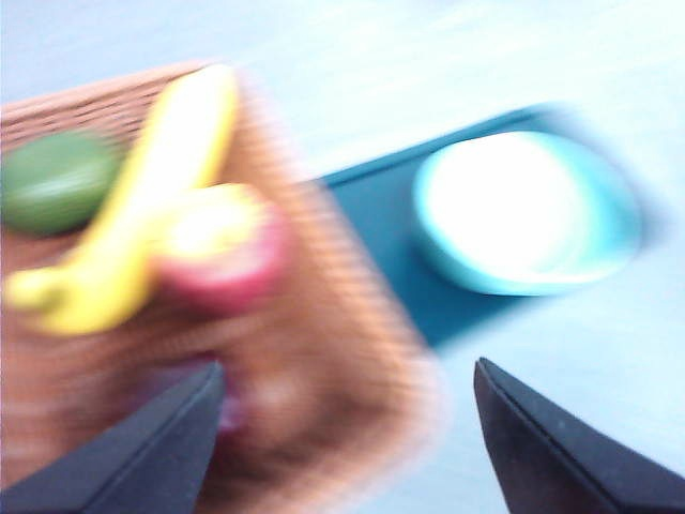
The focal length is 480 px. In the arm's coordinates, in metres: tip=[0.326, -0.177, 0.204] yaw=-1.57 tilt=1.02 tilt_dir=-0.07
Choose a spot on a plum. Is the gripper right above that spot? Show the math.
Plum: at (230, 413)
Going straight down, the gripper lands at: (323, 486)
Error right in the image ≈ -0.046 m
Error up in the image ≈ 0.033 m
Image right, in the arm's axes = (cos(yaw), sin(yaw)) = (cos(-1.57), sin(-1.57)) = (0.001, -1.000)
Image up, in the arm's axes = (-sin(yaw), cos(yaw)) = (1.000, 0.001)
Move = error right × image right + error up × image up = -0.046 × (0.001, -1.000) + 0.033 × (1.000, 0.001) = (0.033, 0.046) m
New position = tip + move = (0.326, -0.177) + (0.033, 0.046) = (0.359, -0.131) m
Distance to move = √(0.033² + 0.046²) = 0.057 m
Lined up (within 0.02 m)? 0.057 ≥ 0.02, so no
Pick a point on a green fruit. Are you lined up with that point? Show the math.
Green fruit: at (54, 180)
Going straight down, the gripper lands at: (323, 486)
Error right in the image ≈ -0.165 m
Error up in the image ≈ 0.160 m
Image right, in the arm's axes = (cos(yaw), sin(yaw)) = (cos(-1.57), sin(-1.57)) = (0.001, -1.000)
Image up, in the arm's axes = (-sin(yaw), cos(yaw)) = (1.000, 0.001)
Move = error right × image right + error up × image up = -0.165 × (0.001, -1.000) + 0.160 × (1.000, 0.001) = (0.160, 0.165) m
New position = tip + move = (0.326, -0.177) + (0.160, 0.165) = (0.486, -0.012) m
Distance to move = √(0.160² + 0.165²) = 0.230 m
Lined up (within 0.02 m)? 0.230 ≥ 0.02, so no
